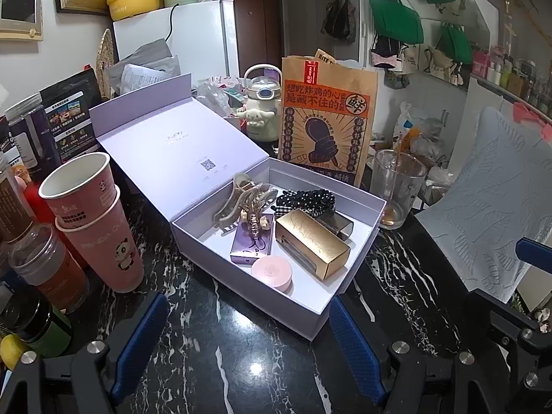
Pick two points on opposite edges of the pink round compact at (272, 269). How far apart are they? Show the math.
Real span ≈ 5.1 cm
Endpoints: (255, 261), (292, 280)
Apparent span = √((292 - 255)² + (280 - 261)²) = 42 px
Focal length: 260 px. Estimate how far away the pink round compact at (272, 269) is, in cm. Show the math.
Depth = focal length × real span / apparent span = 260 × 5.1 / 42 = 31.6 cm
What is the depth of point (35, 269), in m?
0.23
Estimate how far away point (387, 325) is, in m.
0.26
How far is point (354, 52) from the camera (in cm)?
162.9
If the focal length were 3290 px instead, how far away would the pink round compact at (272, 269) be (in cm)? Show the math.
Depth = focal length × real span / apparent span = 3290 × 5.1 / 42 = 399.5 cm
